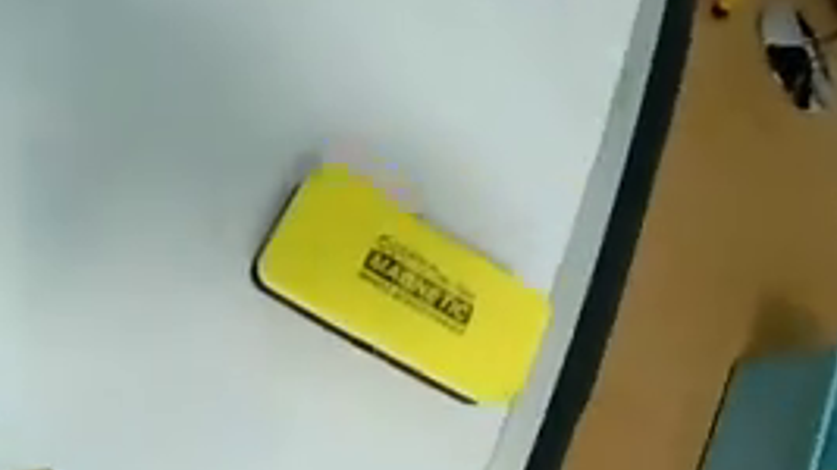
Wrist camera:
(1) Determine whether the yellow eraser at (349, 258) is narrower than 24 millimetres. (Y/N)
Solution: N
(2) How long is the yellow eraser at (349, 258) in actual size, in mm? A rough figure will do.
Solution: 108
